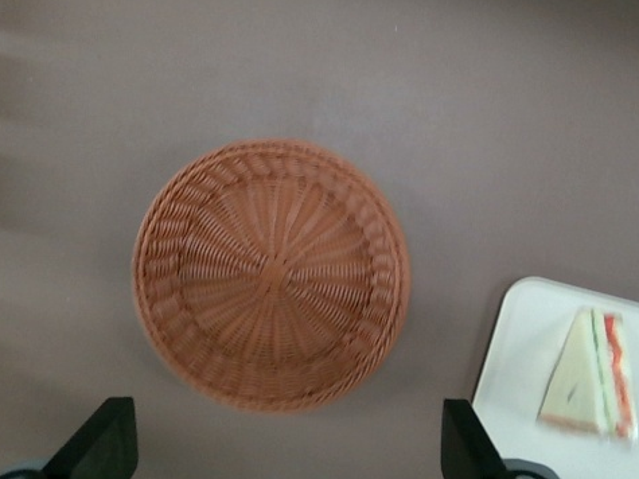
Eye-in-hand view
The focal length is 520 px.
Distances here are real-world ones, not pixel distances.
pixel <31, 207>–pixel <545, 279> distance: 601 mm
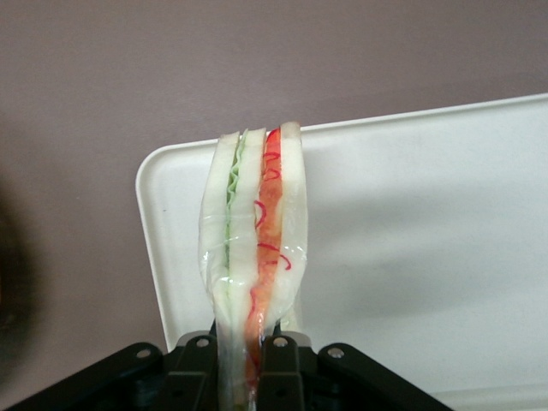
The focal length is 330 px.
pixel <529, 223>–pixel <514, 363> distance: 126 mm
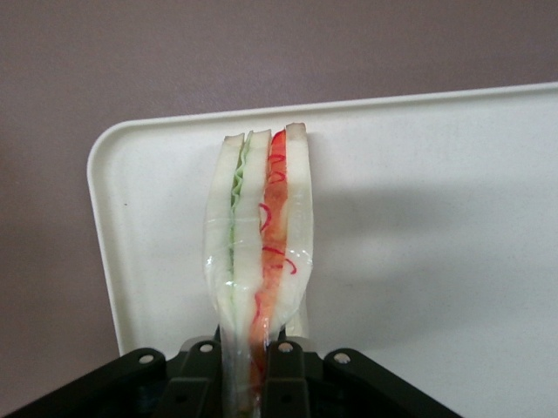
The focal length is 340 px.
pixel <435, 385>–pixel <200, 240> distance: 197 mm
